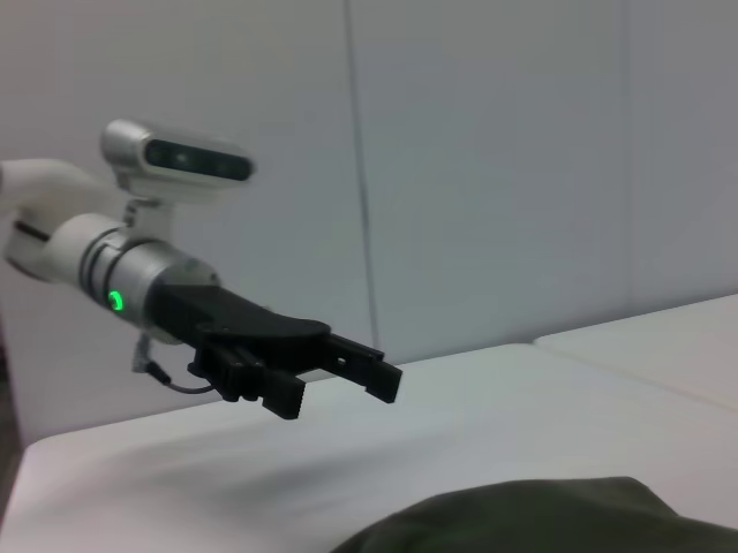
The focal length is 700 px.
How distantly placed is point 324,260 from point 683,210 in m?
0.55

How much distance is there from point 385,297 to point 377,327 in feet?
0.13

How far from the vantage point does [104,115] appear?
747mm

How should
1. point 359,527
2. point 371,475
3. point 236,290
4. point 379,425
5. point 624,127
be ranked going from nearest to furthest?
point 359,527 < point 371,475 < point 379,425 < point 236,290 < point 624,127

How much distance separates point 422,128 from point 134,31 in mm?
346

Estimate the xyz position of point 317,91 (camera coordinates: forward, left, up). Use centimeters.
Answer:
(82.1, 6.8, 21.9)

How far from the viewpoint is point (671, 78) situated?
0.99 meters

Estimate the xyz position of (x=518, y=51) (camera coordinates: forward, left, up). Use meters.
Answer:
(0.901, -0.182, 0.291)

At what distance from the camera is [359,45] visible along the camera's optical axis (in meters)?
0.83

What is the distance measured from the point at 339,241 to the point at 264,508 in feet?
1.28

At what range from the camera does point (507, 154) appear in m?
0.92

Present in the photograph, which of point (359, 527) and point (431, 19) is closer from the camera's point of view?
point (359, 527)

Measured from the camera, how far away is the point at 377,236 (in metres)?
0.87

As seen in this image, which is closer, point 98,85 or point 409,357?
point 98,85

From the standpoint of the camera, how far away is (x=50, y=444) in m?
0.73

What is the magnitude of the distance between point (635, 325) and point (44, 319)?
0.74 m

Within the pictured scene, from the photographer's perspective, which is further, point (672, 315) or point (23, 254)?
point (672, 315)

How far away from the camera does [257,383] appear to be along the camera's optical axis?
41.4cm

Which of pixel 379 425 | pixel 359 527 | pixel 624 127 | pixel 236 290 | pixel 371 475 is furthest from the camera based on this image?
pixel 624 127

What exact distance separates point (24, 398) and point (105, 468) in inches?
6.46

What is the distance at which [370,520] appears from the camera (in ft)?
1.63

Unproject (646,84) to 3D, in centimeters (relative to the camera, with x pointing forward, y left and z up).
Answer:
(97.5, -37.4, 26.8)

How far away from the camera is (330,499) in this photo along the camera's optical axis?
53.7 centimetres
